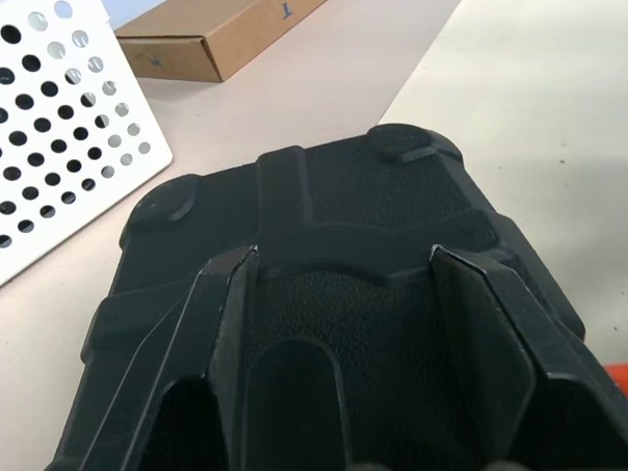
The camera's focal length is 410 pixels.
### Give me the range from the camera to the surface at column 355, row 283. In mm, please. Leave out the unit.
96

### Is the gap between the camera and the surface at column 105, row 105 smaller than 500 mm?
yep

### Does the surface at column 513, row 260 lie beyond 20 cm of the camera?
nope

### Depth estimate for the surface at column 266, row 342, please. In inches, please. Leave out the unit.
3.5

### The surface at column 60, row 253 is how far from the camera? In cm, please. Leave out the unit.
24.6

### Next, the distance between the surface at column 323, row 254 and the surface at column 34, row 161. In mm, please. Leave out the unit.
200

